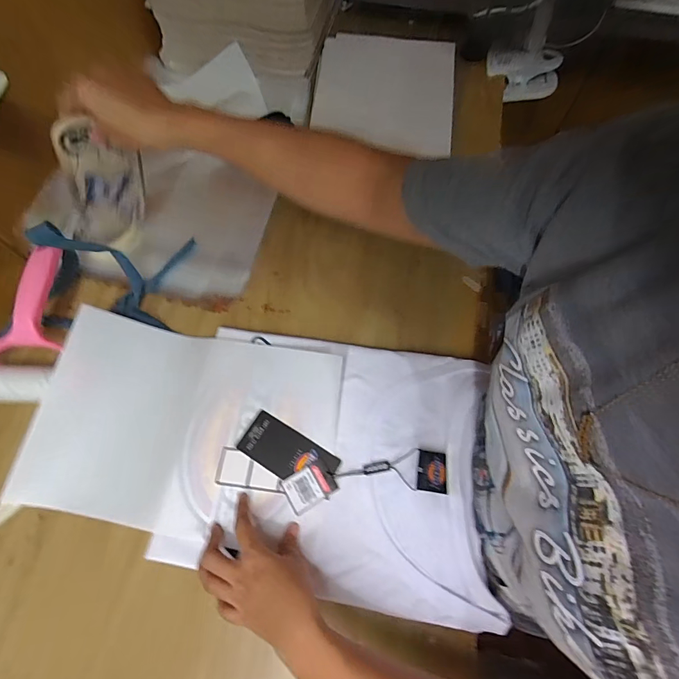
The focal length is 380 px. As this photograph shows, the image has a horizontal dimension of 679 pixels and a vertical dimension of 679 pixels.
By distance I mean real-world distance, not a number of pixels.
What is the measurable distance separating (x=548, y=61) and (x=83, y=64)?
846 mm

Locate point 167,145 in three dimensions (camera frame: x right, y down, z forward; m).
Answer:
(-0.155, -0.176, 0.345)

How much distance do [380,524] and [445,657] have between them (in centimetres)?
12.5

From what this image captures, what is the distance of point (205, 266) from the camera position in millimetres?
525

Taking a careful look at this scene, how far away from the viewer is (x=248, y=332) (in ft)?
1.541

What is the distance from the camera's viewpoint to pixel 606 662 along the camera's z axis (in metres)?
0.191

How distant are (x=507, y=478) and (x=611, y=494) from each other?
0.267ft

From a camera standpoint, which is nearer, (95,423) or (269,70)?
(95,423)

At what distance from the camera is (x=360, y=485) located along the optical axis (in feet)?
1.312

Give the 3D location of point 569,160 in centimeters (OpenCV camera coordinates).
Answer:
(13.4, -10.5, 22.2)

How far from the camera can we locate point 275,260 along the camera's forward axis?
20.49 inches

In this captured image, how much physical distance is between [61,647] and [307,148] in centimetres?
51.9

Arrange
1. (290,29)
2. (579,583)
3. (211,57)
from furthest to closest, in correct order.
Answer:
(211,57)
(290,29)
(579,583)

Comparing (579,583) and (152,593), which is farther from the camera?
(152,593)

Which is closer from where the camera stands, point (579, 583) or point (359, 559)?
point (579, 583)

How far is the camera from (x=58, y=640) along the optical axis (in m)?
0.363

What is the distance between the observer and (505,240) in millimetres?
278

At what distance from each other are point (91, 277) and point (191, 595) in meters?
0.412

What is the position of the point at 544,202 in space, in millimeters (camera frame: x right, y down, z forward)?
(129, -86, 240)

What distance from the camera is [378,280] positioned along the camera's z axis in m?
0.512

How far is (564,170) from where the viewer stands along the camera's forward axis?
22.5cm

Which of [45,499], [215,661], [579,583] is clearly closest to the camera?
[579,583]

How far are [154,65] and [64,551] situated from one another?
0.766 metres
